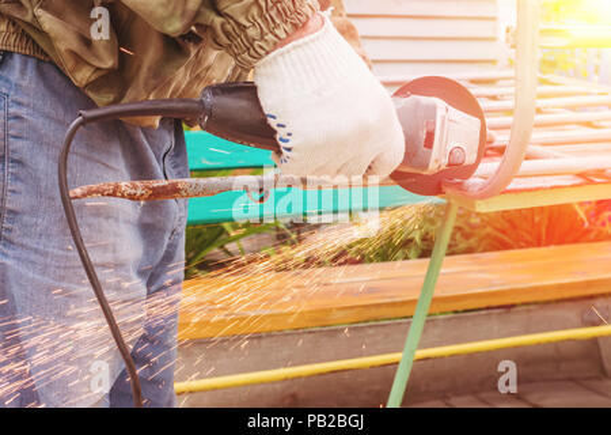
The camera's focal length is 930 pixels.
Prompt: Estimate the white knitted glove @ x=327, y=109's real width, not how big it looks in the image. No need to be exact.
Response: 12 cm

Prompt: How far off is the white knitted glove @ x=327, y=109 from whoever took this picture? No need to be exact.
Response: 85 cm

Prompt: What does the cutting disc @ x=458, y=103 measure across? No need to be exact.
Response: 13 cm

